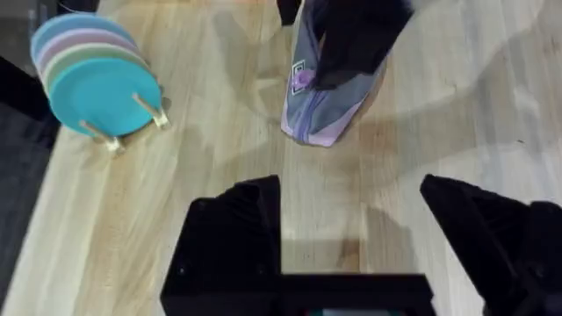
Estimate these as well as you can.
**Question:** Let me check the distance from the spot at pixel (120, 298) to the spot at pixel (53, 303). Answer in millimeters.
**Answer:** Just about 81 mm.

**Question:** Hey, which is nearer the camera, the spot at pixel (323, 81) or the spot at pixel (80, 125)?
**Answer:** The spot at pixel (323, 81), by the look of it.

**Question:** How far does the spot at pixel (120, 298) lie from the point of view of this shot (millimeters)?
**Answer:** Depth: 362 mm.

